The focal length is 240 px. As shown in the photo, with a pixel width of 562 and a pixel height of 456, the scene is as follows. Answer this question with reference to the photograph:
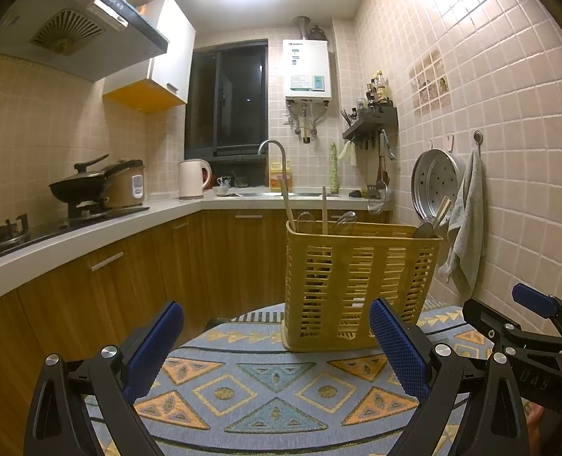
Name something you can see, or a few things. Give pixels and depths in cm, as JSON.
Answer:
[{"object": "wall shelf", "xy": [371, 120], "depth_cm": 104.5}]

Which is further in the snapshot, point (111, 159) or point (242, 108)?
point (242, 108)

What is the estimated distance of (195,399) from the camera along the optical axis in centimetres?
17.1

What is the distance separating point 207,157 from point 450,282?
184.6 cm

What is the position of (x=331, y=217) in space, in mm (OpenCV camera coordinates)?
(267, -58, 1231)

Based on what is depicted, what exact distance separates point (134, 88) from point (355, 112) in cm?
129.7

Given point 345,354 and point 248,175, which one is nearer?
point 345,354

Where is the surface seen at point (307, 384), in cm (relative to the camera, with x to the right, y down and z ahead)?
(2.9, 16.3, 20.5)

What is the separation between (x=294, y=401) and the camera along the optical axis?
0.181 m

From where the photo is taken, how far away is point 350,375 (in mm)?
214

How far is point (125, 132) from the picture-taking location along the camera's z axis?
1.218 meters

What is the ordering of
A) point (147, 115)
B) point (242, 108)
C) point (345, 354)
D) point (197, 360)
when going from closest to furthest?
point (197, 360)
point (345, 354)
point (147, 115)
point (242, 108)

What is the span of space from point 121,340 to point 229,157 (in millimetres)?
1563

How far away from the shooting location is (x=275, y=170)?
5.609 feet

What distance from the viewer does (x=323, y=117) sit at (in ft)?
5.436

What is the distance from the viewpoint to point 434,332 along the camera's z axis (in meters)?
0.275

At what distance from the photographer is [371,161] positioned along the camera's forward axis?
4.560 feet

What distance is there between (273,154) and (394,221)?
39.56 inches
